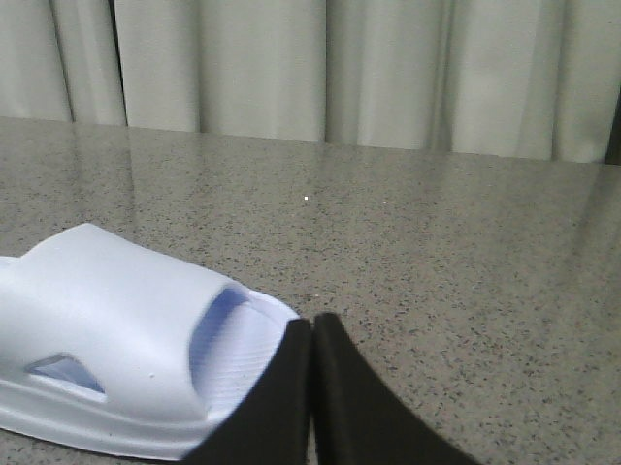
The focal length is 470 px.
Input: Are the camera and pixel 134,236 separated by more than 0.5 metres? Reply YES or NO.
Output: NO.
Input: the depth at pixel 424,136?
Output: The camera is 0.610 metres from pixel 424,136.
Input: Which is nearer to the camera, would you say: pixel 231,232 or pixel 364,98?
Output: Pixel 231,232 is closest.
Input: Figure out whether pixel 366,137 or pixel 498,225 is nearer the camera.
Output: Pixel 498,225 is in front.
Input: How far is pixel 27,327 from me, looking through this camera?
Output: Maybe 0.176 metres.
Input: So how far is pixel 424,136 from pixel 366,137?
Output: roughly 0.074 metres
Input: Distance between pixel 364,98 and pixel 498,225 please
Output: Just about 0.265 metres.
